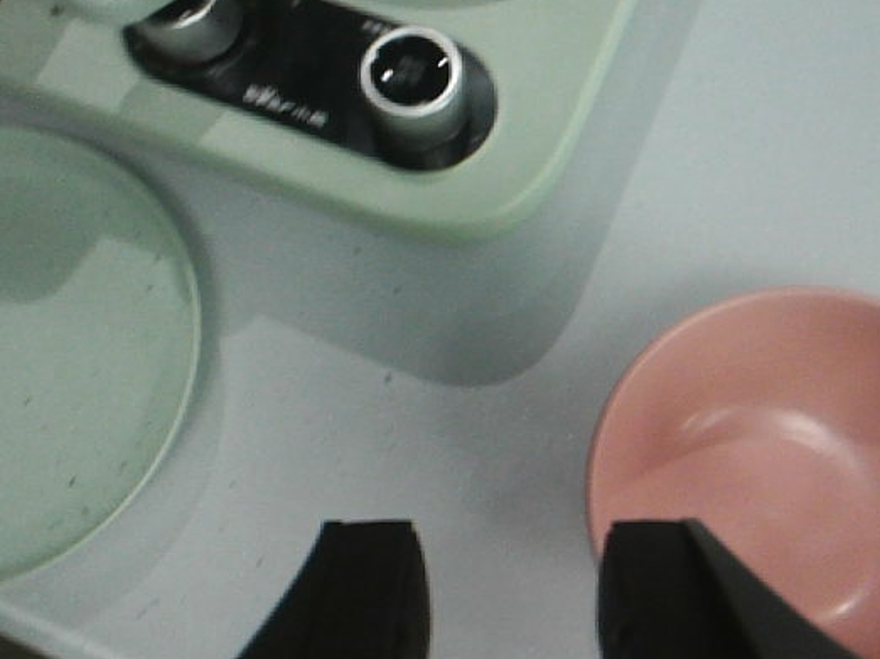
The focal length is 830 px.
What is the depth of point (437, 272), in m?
0.328
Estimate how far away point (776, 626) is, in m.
0.083
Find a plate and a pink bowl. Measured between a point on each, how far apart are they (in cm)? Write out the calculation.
Plate: pixel (78, 277), depth ≈ 33.0 cm
Pink bowl: pixel (853, 454), depth ≈ 28.6 cm
Offset across the image ≈ 29.4 cm
Depth offset = 33.0 - 28.6 = 4.4 cm
Distance = √(offset across the image² + depth offset²) = √(29.4² + 4.4²) = 29.7 cm
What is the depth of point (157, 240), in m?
0.330
